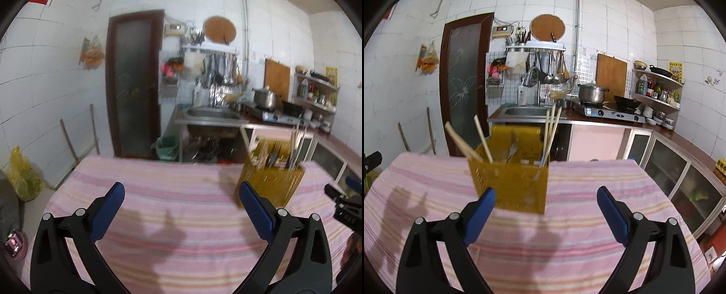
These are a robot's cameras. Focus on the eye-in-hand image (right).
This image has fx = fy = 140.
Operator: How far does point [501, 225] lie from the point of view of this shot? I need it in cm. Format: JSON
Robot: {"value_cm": 23.9}
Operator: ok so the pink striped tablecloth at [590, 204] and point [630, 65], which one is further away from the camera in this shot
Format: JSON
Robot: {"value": "point [630, 65]"}
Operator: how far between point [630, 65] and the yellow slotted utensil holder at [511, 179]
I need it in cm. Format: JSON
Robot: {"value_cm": 192.8}
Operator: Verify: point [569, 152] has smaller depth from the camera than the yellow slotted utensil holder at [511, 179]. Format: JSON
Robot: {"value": false}
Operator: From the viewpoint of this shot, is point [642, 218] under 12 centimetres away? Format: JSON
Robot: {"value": true}
